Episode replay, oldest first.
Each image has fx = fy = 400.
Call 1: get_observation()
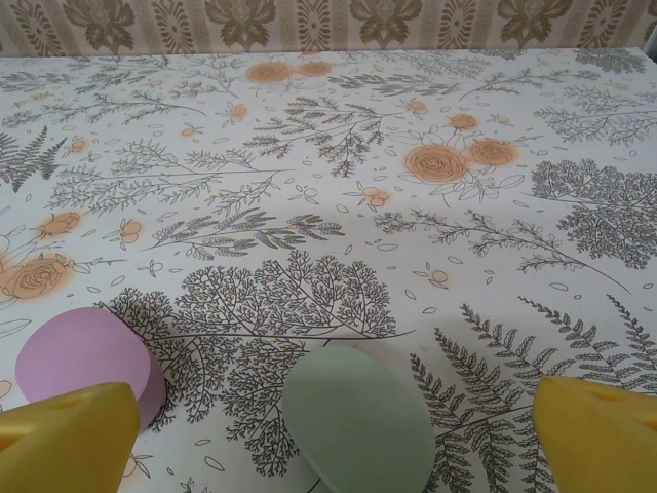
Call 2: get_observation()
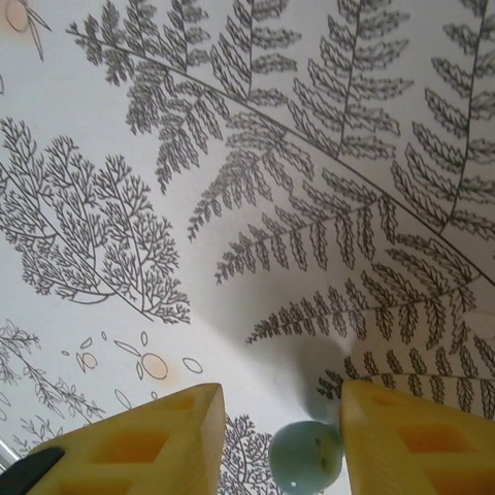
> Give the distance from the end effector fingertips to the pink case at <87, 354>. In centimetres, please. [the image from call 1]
It's 11.5 cm.
